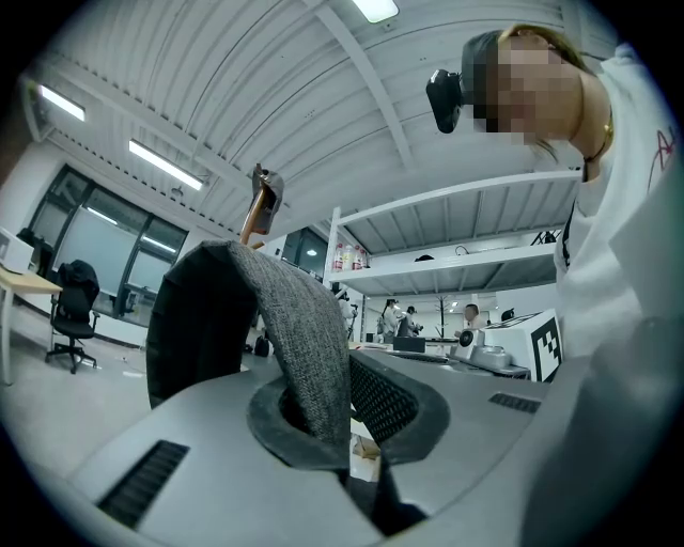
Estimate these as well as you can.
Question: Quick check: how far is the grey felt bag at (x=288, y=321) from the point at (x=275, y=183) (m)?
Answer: Approximately 0.666 meters.

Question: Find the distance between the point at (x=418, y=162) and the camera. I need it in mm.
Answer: Approximately 1516 millimeters.

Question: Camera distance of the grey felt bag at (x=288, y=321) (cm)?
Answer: Approximately 6.6 centimeters.

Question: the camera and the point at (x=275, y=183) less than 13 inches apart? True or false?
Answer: False.

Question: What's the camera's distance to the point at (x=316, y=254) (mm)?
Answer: Approximately 6123 millimeters.

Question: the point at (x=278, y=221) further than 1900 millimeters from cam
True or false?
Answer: True.

